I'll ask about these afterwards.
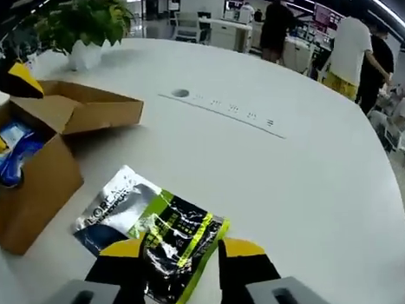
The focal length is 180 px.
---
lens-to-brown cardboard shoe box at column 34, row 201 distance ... 137 millimetres.
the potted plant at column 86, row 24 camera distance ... 396 millimetres.
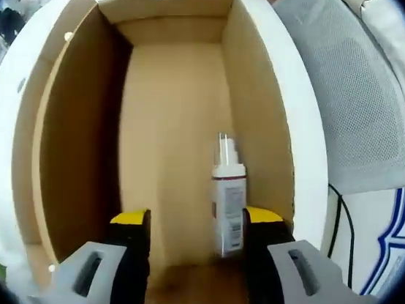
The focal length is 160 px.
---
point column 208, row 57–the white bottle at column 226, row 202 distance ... 169 millimetres.
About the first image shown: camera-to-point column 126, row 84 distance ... 436 millimetres.
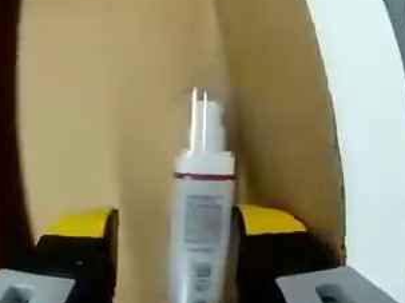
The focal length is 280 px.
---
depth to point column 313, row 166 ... 86 millimetres.
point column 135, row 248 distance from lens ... 148 millimetres.
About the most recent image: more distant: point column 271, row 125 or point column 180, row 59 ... Point column 180, row 59.
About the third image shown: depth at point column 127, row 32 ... 146 millimetres.
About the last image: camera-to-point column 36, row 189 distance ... 139 millimetres.
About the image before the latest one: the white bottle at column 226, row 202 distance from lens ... 125 millimetres.
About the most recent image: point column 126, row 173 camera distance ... 147 millimetres.
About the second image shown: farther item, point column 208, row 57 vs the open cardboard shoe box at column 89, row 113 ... Point column 208, row 57.
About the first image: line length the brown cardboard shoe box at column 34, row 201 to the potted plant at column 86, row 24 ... 577 millimetres.
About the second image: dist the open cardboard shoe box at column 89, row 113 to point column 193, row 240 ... 163 millimetres.
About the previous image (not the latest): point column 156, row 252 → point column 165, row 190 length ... 74 millimetres.
